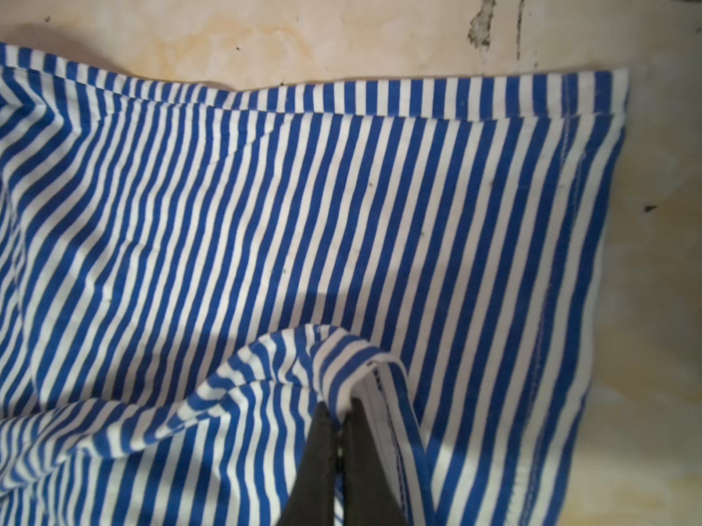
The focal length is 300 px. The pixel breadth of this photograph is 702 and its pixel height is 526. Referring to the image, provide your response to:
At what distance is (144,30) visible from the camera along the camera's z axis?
16.1 centimetres

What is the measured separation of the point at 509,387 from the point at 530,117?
9.7cm

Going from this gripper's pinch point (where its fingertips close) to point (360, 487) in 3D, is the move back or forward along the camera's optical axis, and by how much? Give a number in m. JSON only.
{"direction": "back", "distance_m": 0.030}

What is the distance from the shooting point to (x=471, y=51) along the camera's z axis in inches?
5.00

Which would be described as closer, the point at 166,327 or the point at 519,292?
the point at 519,292

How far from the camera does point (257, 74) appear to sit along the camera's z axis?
14.4 centimetres

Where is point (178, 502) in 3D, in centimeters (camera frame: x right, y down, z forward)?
(-7.6, 9.8, 12.6)

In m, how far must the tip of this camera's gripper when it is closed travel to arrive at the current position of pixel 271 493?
0.055

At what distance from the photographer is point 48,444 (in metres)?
0.125

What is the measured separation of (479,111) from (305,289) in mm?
100

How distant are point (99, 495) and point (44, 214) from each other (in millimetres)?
135

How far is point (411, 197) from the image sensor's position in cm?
12.6

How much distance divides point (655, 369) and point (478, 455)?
6.6 cm

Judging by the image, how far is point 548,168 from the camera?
0.118 metres

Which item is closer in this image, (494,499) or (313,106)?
(494,499)

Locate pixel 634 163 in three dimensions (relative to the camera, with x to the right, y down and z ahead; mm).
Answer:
(103, -34, 113)

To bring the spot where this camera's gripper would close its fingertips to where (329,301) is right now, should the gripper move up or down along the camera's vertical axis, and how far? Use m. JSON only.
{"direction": "up", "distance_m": 0.034}

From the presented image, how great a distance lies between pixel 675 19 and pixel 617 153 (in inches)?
2.21

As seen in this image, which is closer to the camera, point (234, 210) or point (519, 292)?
point (519, 292)

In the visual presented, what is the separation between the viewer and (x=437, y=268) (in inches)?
4.75

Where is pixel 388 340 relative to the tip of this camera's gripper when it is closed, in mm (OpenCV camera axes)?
(20, -21, 25)

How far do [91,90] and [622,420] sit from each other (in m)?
0.280

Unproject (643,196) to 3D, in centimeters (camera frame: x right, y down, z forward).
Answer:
(10.5, -2.2, 11.2)

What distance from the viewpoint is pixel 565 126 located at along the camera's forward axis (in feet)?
0.386

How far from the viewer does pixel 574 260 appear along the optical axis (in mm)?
113
